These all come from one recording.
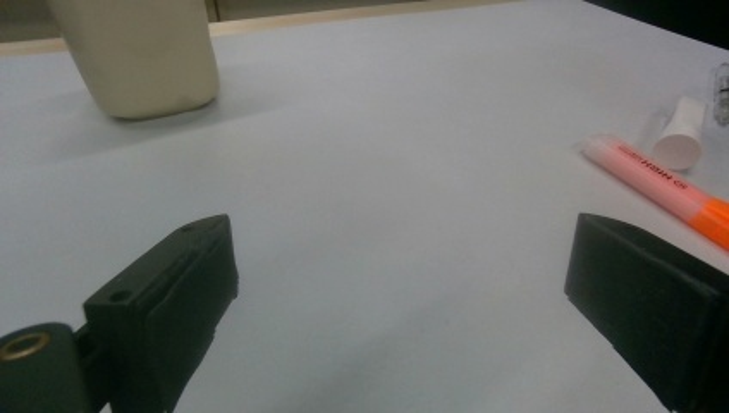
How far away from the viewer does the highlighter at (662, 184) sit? 23.2 centimeters
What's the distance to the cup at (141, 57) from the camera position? 23.5 centimeters
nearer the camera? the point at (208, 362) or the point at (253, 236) the point at (208, 362)
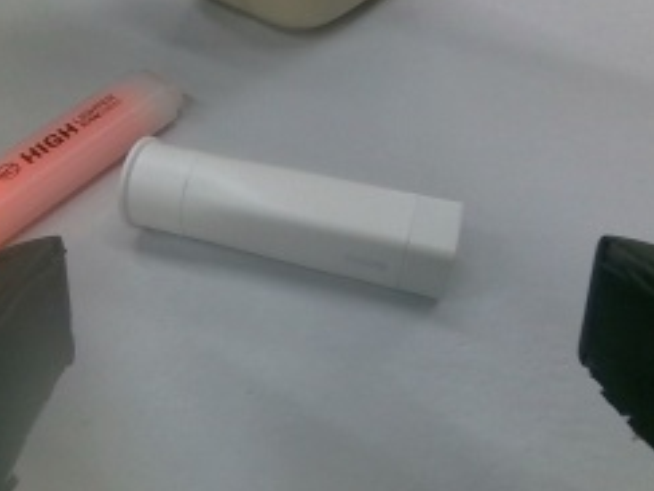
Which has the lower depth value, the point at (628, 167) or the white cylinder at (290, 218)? the white cylinder at (290, 218)
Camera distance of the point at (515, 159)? 18.8 centimeters
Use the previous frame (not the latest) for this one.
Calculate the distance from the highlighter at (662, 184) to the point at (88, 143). 36.8 centimeters
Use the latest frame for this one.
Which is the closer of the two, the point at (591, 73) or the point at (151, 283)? the point at (151, 283)
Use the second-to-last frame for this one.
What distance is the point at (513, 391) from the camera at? 14.8 centimeters
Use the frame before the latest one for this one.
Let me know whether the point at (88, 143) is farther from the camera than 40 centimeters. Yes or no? no
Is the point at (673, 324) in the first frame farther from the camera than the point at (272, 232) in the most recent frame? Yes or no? no
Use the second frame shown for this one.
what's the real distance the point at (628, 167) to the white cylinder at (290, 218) 11.0 centimeters
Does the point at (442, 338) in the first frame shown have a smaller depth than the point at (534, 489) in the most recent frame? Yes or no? no
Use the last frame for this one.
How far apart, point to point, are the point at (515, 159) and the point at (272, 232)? 8.7 centimeters
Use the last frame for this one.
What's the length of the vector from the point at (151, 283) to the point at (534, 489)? 10.3 centimeters
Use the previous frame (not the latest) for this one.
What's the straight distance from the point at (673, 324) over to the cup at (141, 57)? 28.4 centimeters
